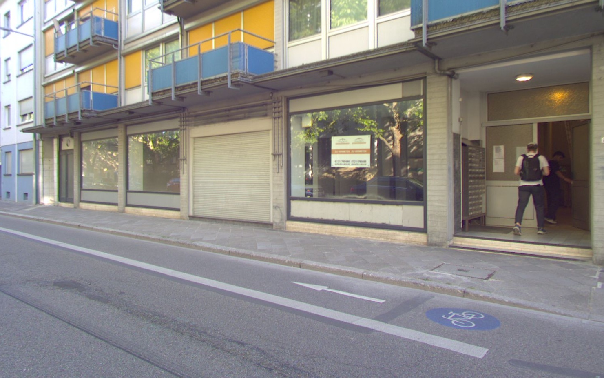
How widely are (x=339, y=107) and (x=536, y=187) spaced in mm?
4213

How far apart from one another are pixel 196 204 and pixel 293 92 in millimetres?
4921

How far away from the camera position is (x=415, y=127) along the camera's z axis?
55.7 feet

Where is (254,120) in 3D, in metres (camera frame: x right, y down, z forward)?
(-1.31, -1.83, 11.07)

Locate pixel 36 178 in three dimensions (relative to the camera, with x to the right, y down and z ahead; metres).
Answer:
(-14.01, -0.50, 20.35)

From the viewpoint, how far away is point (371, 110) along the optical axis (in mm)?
9795

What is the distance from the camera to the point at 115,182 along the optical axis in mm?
18939

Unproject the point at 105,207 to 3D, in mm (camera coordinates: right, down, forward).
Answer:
(-8101, 776, 16140)

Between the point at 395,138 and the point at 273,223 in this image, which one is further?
the point at 395,138

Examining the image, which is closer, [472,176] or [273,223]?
[472,176]

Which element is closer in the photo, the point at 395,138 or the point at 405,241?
the point at 405,241

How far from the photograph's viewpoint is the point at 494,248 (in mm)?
7846

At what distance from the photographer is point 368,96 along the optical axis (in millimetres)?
9060

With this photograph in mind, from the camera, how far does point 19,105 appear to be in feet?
72.6

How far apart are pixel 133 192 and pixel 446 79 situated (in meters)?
11.6

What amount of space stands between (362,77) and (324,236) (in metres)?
3.62

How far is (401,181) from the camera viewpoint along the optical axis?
16.7m

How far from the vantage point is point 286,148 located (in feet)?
34.1

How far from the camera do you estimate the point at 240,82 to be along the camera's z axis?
31.0 ft

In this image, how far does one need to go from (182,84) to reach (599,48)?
28.7 feet

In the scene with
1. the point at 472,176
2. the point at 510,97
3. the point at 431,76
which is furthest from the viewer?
the point at 510,97

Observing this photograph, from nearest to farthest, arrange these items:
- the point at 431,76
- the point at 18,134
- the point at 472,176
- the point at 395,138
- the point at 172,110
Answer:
1. the point at 431,76
2. the point at 472,176
3. the point at 172,110
4. the point at 395,138
5. the point at 18,134

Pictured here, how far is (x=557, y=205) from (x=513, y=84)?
304 cm
